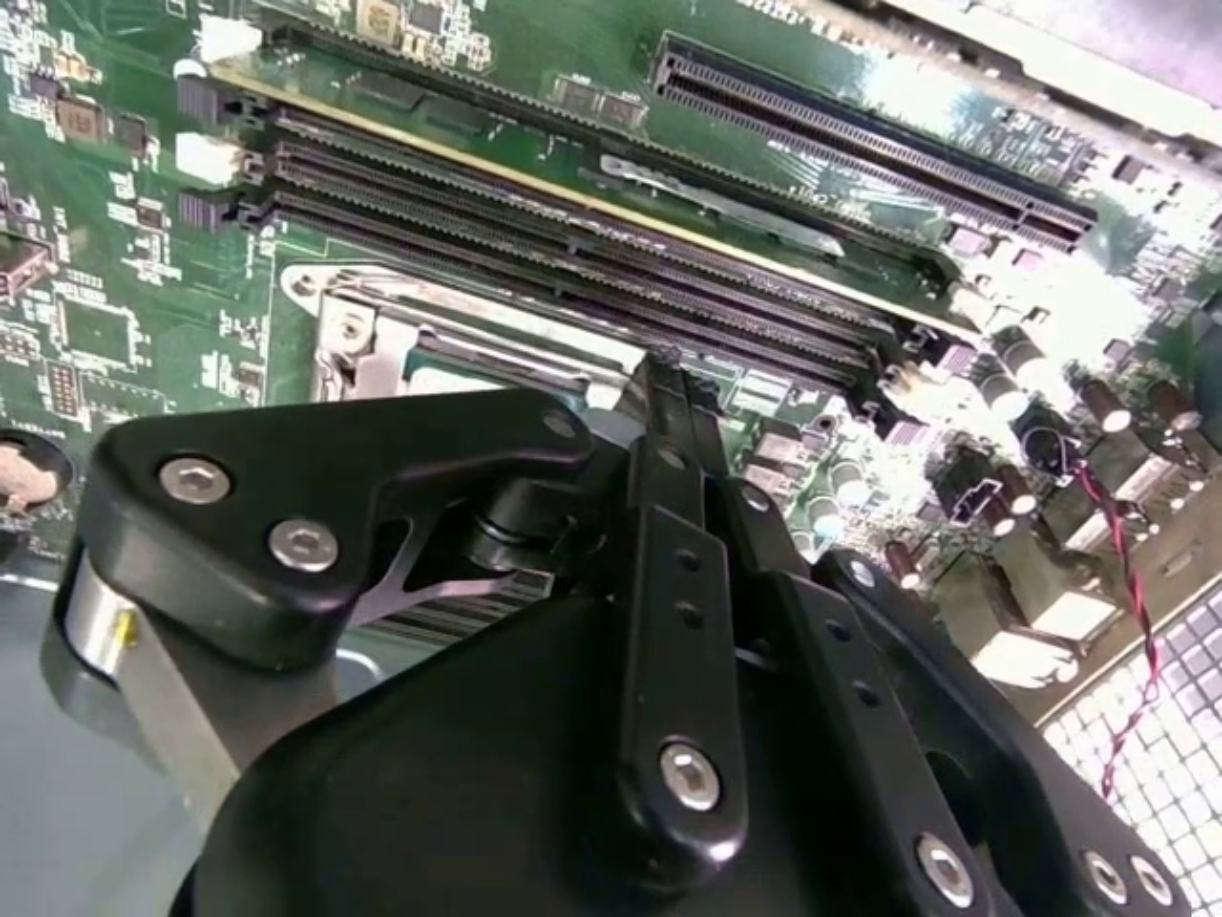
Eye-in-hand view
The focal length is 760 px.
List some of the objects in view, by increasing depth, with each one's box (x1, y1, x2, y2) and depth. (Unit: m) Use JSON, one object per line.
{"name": "black expansion slot", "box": [258, 8, 955, 288], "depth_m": 0.127}
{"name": "black expansion slot", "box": [653, 32, 1098, 252], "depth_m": 0.128}
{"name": "black expansion slot", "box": [269, 105, 895, 331], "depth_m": 0.144}
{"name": "black expansion slot", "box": [263, 138, 878, 369], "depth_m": 0.150}
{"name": "green motherboard", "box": [0, 0, 1222, 562], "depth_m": 0.151}
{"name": "black expansion slot", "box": [233, 181, 861, 392], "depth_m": 0.157}
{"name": "cylindrical capacitor", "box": [1001, 331, 1062, 390], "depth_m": 0.167}
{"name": "cylindrical capacitor", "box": [978, 373, 1029, 422], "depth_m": 0.171}
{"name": "cylindrical capacitor", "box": [1148, 380, 1203, 434], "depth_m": 0.173}
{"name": "cylindrical capacitor", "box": [1079, 378, 1132, 434], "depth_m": 0.175}
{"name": "cylindrical capacitor", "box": [997, 464, 1037, 516], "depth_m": 0.186}
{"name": "cylindrical capacitor", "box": [831, 462, 873, 508], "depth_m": 0.189}
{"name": "cylindrical capacitor", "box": [980, 499, 1016, 539], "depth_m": 0.192}
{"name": "cylindrical capacitor", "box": [808, 497, 846, 541], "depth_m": 0.197}
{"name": "cylindrical capacitor", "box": [884, 541, 922, 590], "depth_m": 0.207}

